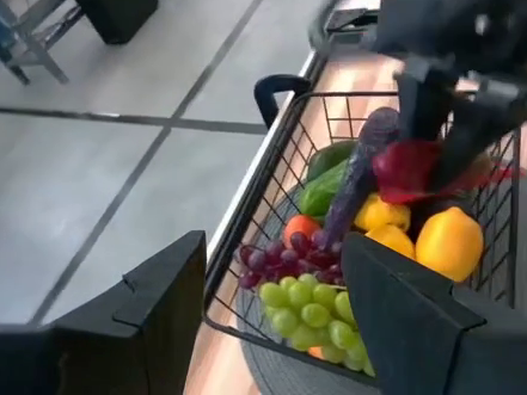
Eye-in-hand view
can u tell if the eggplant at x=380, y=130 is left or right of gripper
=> I'm going with right.
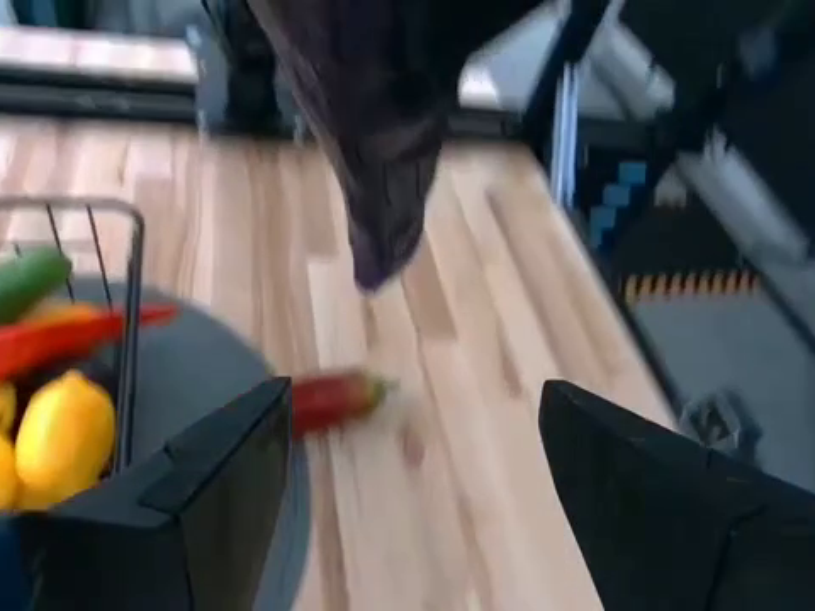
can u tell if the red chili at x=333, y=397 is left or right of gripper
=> I'm going with left.
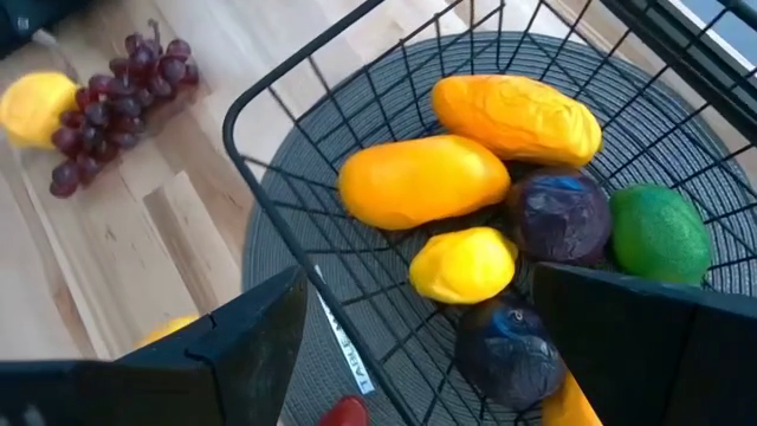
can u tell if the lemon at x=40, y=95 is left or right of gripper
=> I'm going with left.
